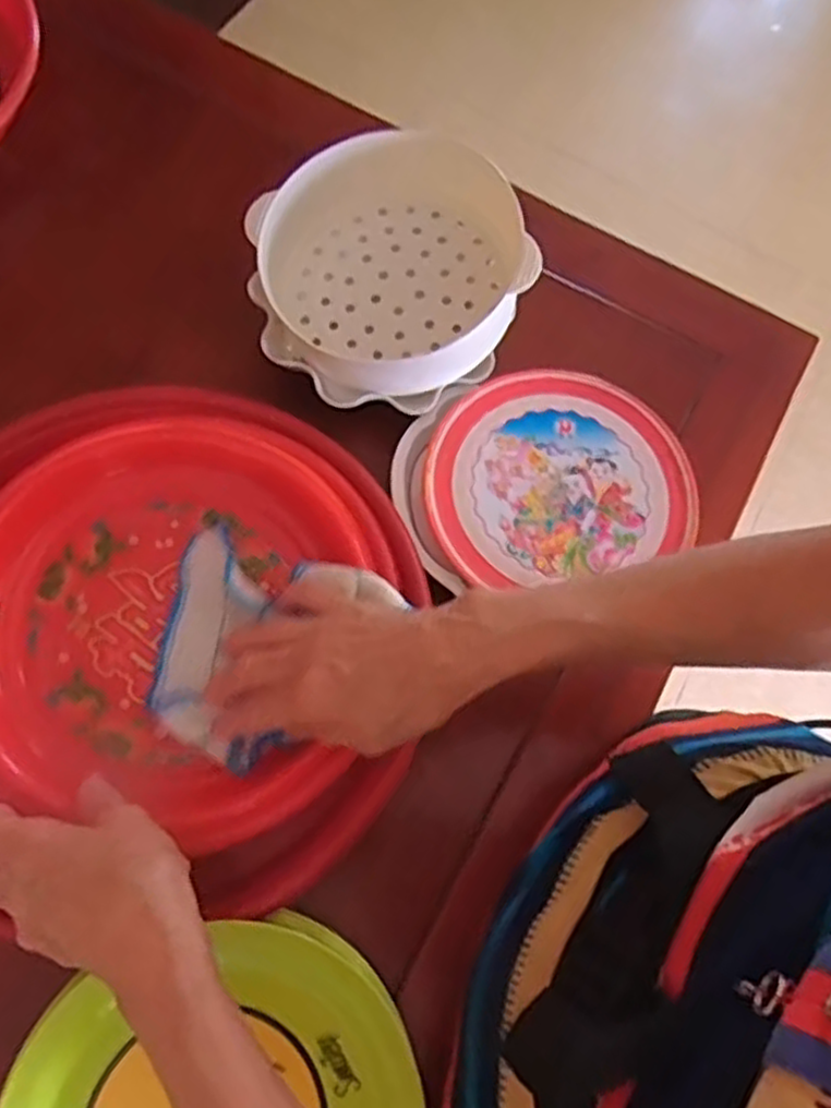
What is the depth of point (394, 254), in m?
0.49
